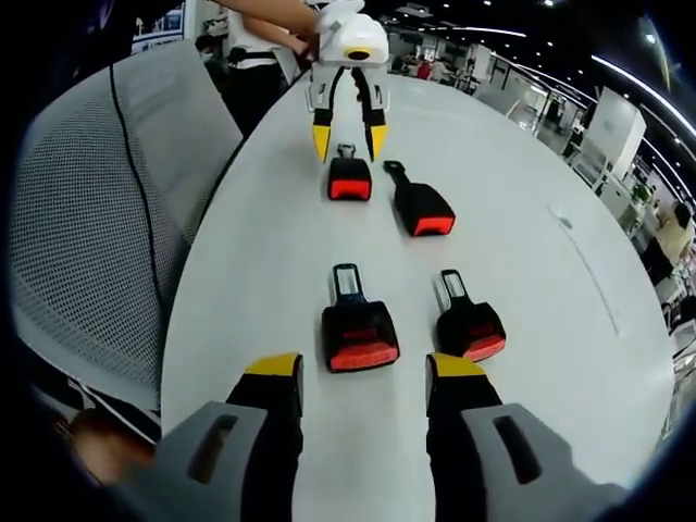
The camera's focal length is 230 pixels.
1. What's the depth of the point at 216,235 in this frame? (in millimetres)
224mm.
2. Straight-line distance, the point at 364,170 to the point at 214,334? (in millimetres)
239mm.
3. Are the camera and the point at 539,234 separated by more than 100mm? Return a boolean.
True
4. is the point at 214,334 further away than 300mm from cam
Return a boolean.
False
5. Report the depth value at the point at 364,170. (in millimetres)
267mm.
6. Depth estimate for the point at 301,214, please. (in millimetres)
255mm.
